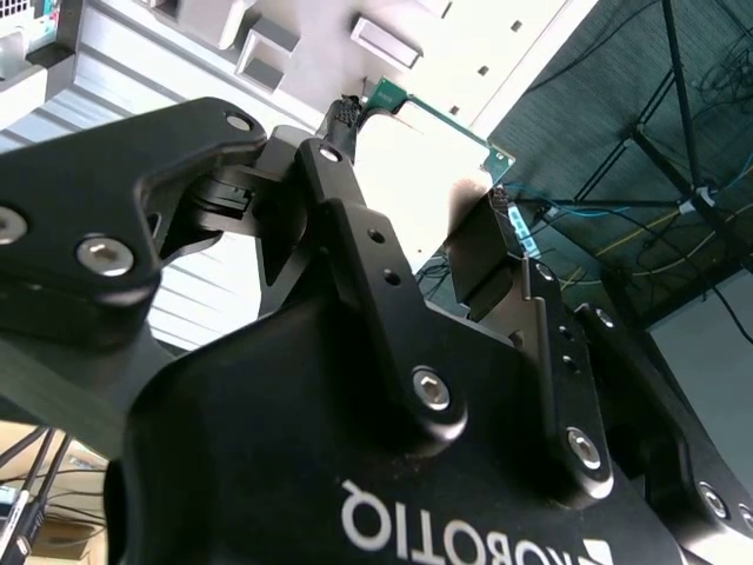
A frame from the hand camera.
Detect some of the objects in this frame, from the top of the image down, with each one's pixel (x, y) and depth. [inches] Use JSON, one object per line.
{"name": "white fixture panel", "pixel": [472, 60], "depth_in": 15.0}
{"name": "black metal stand", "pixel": [741, 252], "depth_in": 33.8}
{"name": "black metal stand", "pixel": [31, 523], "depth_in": 21.8}

